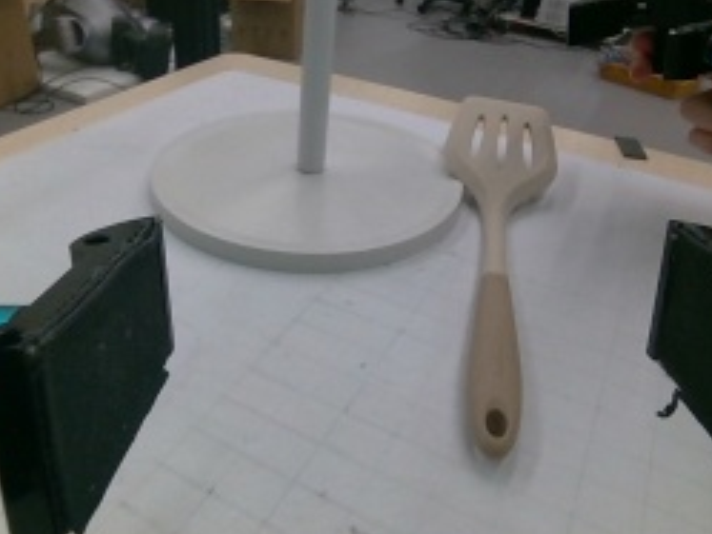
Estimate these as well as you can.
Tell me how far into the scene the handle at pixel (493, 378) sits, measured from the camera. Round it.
26 centimeters.

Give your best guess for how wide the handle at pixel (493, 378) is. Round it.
2 centimeters.

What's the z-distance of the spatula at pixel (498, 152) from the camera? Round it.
46 centimeters.

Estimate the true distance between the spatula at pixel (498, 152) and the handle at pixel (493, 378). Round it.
23 centimeters.

